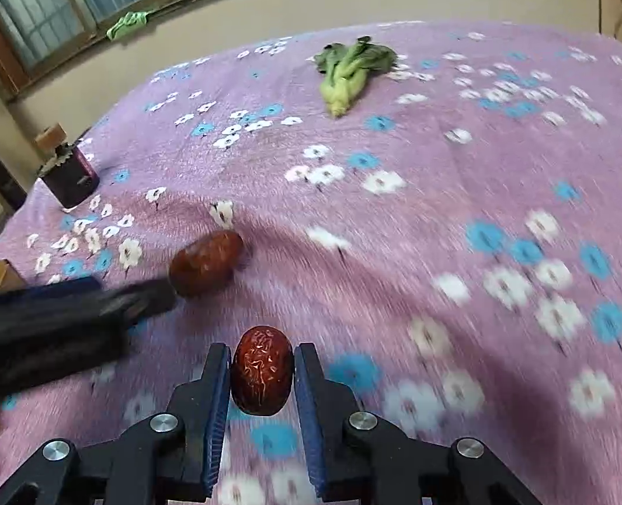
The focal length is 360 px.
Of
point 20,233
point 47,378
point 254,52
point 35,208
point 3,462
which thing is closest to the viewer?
point 47,378

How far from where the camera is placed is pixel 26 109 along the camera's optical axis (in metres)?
1.43

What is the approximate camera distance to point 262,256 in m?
0.21

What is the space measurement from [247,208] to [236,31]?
119.1 centimetres

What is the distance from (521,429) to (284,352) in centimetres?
10.8

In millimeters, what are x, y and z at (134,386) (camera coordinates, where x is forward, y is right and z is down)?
(175, -98, 76)

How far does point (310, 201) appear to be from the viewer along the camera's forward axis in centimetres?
24.1

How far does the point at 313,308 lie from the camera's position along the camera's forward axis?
0.18 metres

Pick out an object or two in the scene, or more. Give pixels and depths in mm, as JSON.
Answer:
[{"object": "purple flowered tabletop", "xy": [513, 187], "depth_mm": 209}, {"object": "small wrinkled red date", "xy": [262, 371], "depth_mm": 112}]

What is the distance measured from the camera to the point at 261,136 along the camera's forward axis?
319 millimetres

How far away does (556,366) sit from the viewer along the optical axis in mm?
132

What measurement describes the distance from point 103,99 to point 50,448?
5.825 ft

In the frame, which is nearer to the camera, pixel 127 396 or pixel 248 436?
pixel 248 436

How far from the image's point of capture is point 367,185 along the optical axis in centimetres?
24.0

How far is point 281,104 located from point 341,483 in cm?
36.5

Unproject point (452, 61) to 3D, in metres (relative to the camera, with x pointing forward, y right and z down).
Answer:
(0.354, 0.172, -0.220)

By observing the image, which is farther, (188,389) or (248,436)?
(248,436)

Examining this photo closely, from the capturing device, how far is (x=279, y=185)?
263mm
